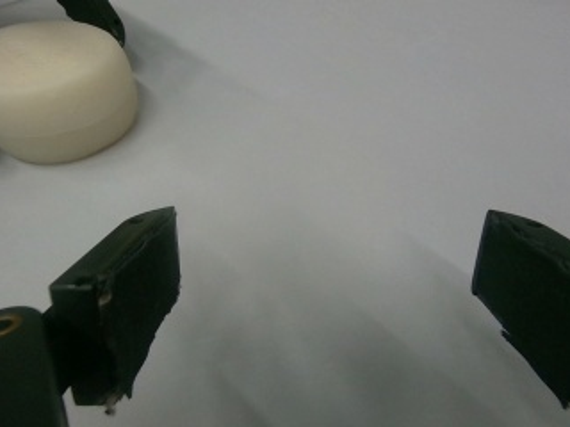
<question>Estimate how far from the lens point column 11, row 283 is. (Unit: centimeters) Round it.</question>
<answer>13</answer>
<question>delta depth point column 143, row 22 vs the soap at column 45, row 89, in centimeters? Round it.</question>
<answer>11</answer>
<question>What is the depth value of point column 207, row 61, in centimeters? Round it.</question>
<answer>23</answer>
